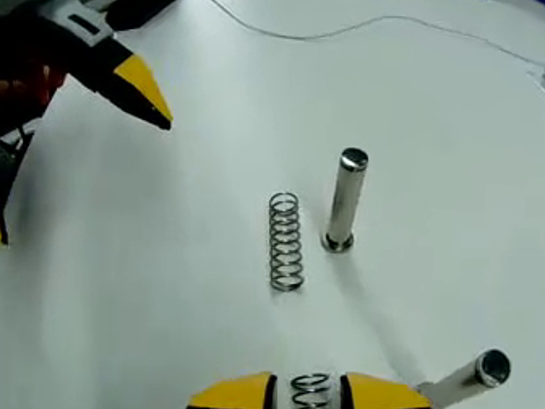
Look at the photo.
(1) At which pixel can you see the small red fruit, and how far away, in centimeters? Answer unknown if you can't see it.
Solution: unknown
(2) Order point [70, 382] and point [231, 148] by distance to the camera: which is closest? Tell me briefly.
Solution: Point [70, 382] is nearer.
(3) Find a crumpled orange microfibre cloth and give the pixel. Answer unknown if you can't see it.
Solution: unknown
